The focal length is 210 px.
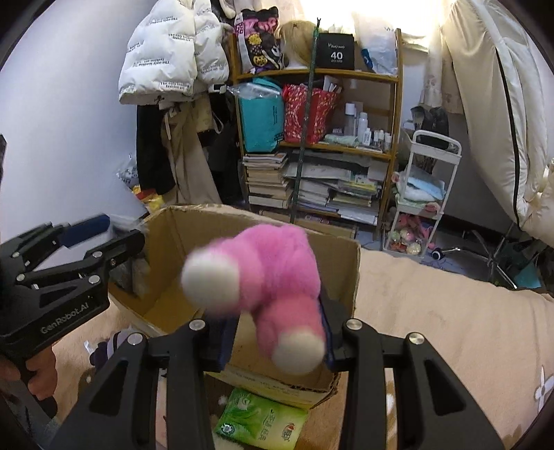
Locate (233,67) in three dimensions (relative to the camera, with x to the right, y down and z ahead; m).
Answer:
(-0.184, -0.694, 0.707)

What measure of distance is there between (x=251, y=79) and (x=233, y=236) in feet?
2.751

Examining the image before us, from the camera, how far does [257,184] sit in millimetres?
1028

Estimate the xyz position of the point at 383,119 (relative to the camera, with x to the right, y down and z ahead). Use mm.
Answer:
(525, -541, 848)

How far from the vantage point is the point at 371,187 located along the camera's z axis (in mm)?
872

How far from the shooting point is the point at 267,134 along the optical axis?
836 millimetres

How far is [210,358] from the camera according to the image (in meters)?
0.063

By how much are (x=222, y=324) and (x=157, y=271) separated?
0.232 meters

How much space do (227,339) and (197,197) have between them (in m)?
1.093

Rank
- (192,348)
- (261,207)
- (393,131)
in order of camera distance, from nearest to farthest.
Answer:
1. (192,348)
2. (393,131)
3. (261,207)

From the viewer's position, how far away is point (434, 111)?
1.572ft

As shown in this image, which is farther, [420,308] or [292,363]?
[420,308]

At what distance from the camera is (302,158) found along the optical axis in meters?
0.791

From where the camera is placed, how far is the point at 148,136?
2.548ft

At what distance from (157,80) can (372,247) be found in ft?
3.658

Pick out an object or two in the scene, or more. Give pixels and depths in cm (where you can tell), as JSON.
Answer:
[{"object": "patterned beige blanket", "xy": [450, 329]}, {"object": "white trolley cart", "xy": [426, 194], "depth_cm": 63.5}]

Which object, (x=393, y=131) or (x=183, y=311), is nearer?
(x=183, y=311)

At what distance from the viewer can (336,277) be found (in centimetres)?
22.6
